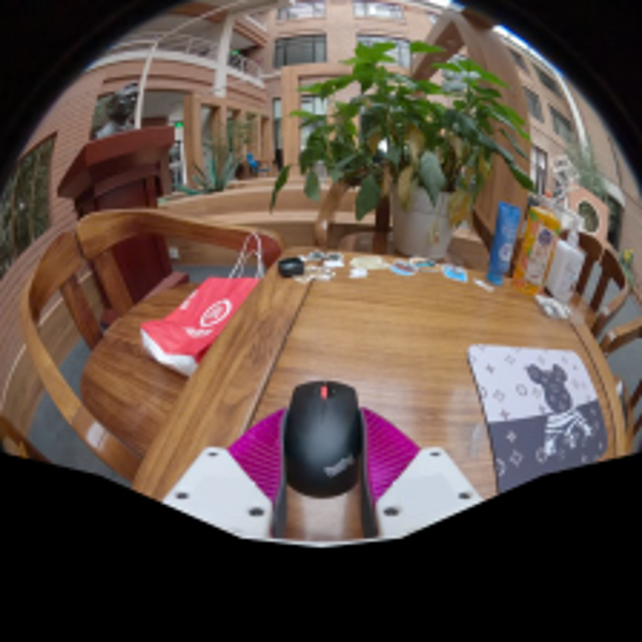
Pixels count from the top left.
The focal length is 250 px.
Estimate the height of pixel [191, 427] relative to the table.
Pixel [191, 427] is 0.0 centimeters above the table.
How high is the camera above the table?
The camera is 18.9 centimeters above the table.
